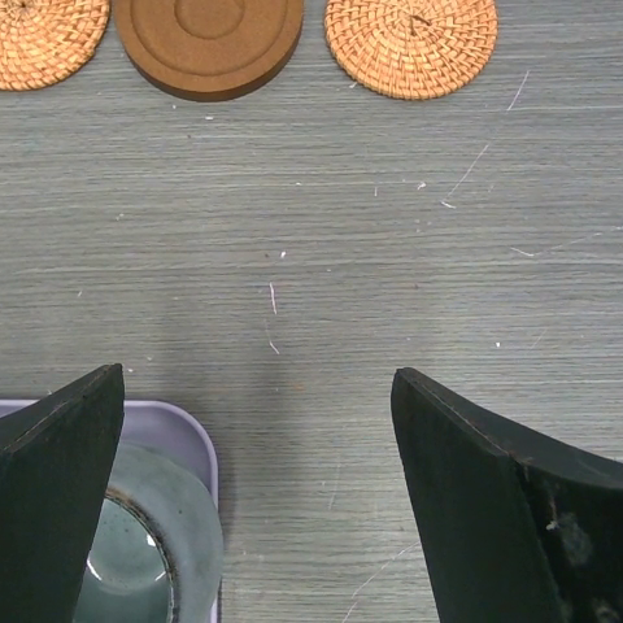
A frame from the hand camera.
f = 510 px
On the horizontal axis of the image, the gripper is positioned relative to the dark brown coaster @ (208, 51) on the right.
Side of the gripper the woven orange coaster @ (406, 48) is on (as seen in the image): right
